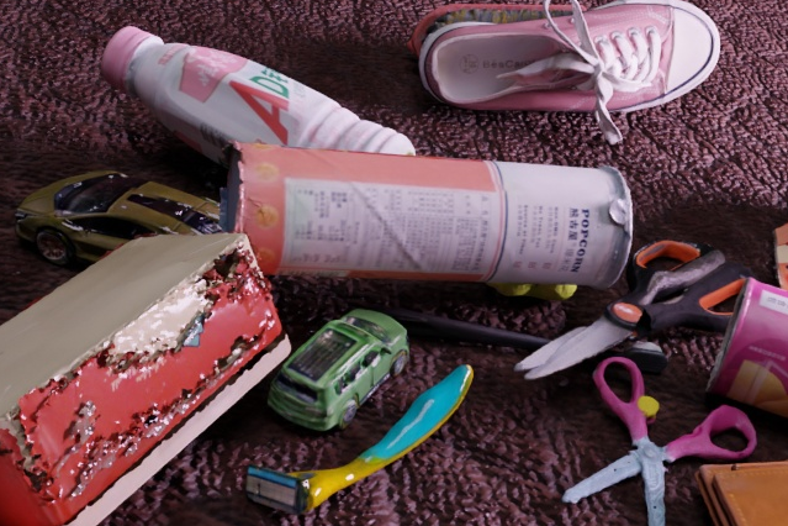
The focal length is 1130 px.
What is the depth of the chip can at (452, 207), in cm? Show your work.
Edge pixels: (225, 205), (632, 233)
Actual size across the line of sight ≈ 22.0 cm
Size in the image = √((632 − 225)² + (233 − 205)²) = 408 px
Distance from the camera = focal length × actual size ÷ size in the image = 1130 × 22.0 ÷ 408 = 60.9 cm
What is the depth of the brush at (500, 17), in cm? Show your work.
Edge pixels: (407, 46), (570, 6)
Actual size across the line of sight ≈ 13.5 cm
Size in the image = √((570 − 407)² + (46 − 6)²) = 168 px
Distance from the camera = focal length × actual size ÷ size in the image = 1130 × 13.5 ÷ 168 = 90.8 cm
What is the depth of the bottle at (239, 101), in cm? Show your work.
Edge pixels: (125, 28), (402, 154)
Actual size across the line of sight ≈ 18.9 cm
Size in the image = √((402 − 125)² + (154 − 28)²) = 304 px
Distance from the camera = focal length × actual size ÷ size in the image = 1130 × 18.9 ÷ 304 = 70.3 cm
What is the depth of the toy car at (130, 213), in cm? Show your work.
Edge pixels: (24, 242), (207, 198)
Actual size across the line of sight ≈ 10.6 cm
Size in the image = √((207 − 24)² + (242 − 198)²) = 188 px
Distance from the camera = focal length × actual size ÷ size in the image = 1130 × 10.6 ÷ 188 = 63.7 cm
